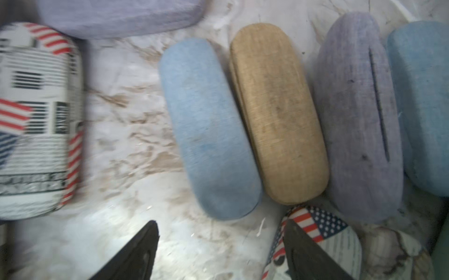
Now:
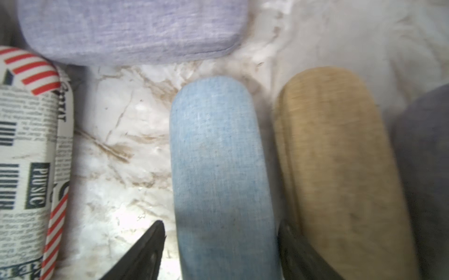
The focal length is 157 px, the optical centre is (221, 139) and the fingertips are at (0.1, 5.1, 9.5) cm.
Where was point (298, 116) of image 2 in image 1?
[240, 53]
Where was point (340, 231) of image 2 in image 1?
[271, 119]
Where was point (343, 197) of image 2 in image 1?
[271, 98]
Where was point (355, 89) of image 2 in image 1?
[276, 33]
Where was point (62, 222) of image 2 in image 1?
[79, 151]
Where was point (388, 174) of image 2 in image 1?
[300, 83]
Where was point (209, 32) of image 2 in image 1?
[177, 4]
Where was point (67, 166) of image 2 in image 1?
[80, 110]
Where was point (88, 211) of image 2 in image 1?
[97, 145]
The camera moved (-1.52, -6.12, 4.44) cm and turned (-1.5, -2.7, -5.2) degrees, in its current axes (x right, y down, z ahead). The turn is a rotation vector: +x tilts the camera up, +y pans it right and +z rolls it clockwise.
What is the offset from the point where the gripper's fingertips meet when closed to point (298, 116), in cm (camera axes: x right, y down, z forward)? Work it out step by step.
Match in image 1: (240, 53)
Lens distortion: small, but non-square pixels can throw off triangulation
Estimated depth ≈ 9.6 cm
Right of the camera = (x − centre x) × depth / focal length = (298 − 221) × 9.6 / 157 = 4.7 cm
Down from the camera = (y − centre y) × depth / focal length = (116 − 139) × 9.6 / 157 = -1.4 cm
From the fingertips = (right, down, depth) − fingertips = (4.7, -1.4, 9.6) − (0.1, 5.1, 9.5) = (4.6, -6.5, 0.1) cm
Would the fingertips close on that exact spot? no
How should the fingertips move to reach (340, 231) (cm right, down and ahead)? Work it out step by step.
Match in image 1: (271, 119)
Lens distortion: small
With the camera's turn undone = (271, 119) rotated by (1.5, 2.7, 5.2) degrees = (281, 119)
Disparity in y = 119 − 231 = -112 px
Pixels from centre = 119 − 139 = -20 px
Depth = (focal length × move down − pixels from centre × move ahead) / disparity = (157 × (-6.12) − (-20) × 4.44) / (-112) = (-960.84 − (-88.8)) / (-112) = -872.04 / (-112) = 7.8 cm
Right of the camera ≈ 5.9 cm
Down from the camera ≈ 4.3 cm
From the fingertips = (right, down, depth) − fingertips = (5.9, 4.3, 7.8) − (0.1, 5.1, 9.5) = (5.8, -0.8, -1.7) cm
Would the fingertips close on that exact spot? no
